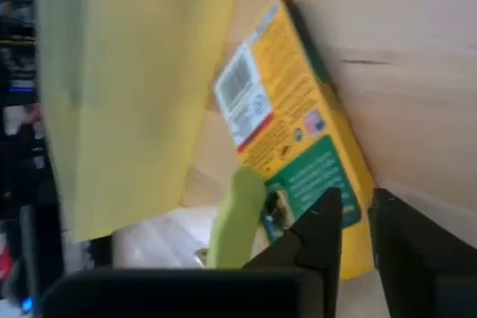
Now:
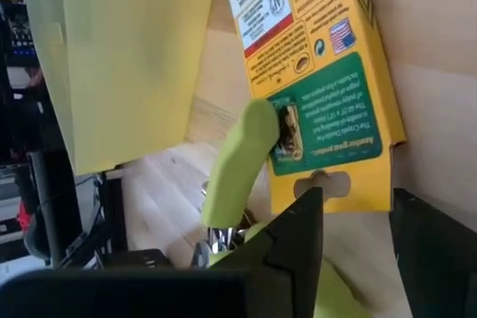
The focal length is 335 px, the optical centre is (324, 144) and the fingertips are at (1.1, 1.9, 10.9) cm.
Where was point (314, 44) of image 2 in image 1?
[293, 133]
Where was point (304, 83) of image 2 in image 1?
[290, 168]
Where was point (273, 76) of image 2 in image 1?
[263, 166]
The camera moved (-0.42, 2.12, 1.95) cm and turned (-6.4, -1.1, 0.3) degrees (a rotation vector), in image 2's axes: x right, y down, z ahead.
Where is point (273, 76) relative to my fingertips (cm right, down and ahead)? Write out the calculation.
Same point in image 1: (263, 166)
Lens distortion: small
With the camera's turn undone = (263, 166) rotated by (6.4, 1.1, -0.3) degrees = (270, 129)
Shift in y = 129 - 76 = 53 px
Pixels from centre = 129 - 144 = -15 px
Depth = (focal length × move down - pixels from centre × move ahead) / shift = (335 × 2.12 - (-15) × 1.95) / 53 = (710.2 - (-29.25)) / 53 = 739.45 / 53 = 14.0 cm
Right of the camera = (x - centre x) × depth / focal length = (273 - 324) × 14.0 / 335 = -2.1 cm
Down from the camera = (y - centre y) × depth / focal length = (76 - 144) × 14.0 / 335 = -2.8 cm
Offset = (right, down, depth) - fingertips = (-2.1, -2.8, 14.0) - (1.1, 1.9, 10.9) = (-3.2, -4.7, 3.1) cm
Between the fingers? no
